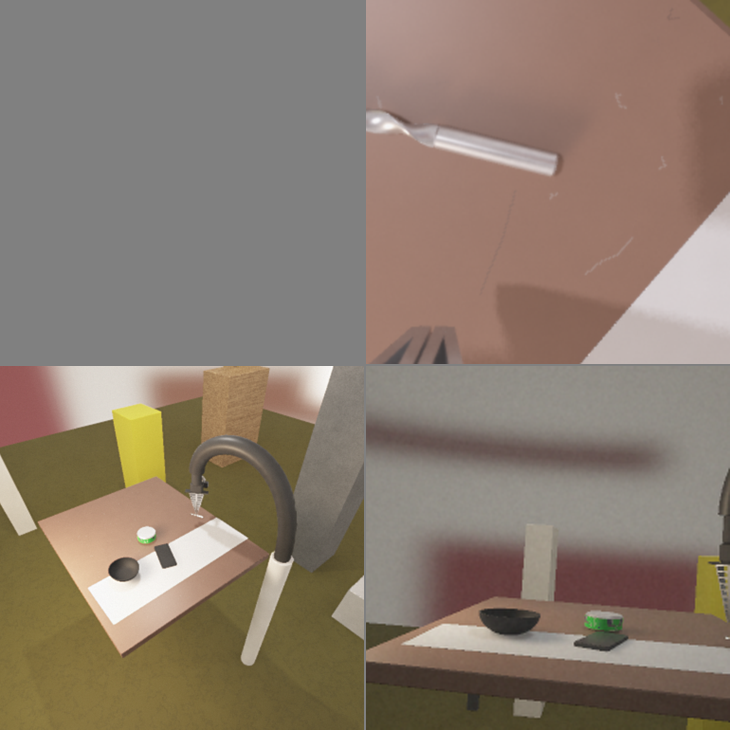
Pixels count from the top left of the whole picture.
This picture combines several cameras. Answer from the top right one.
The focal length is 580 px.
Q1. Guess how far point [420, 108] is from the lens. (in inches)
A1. It's about 6.1 inches away.

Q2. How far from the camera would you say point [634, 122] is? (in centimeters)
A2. Around 15.7 centimeters.

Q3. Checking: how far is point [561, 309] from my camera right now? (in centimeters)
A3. I'd estimate 16.9 centimeters.

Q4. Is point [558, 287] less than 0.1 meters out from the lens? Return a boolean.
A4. False

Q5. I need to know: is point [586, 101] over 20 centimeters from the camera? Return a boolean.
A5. False

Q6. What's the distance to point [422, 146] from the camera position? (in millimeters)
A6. Estimated at 158 millimeters.

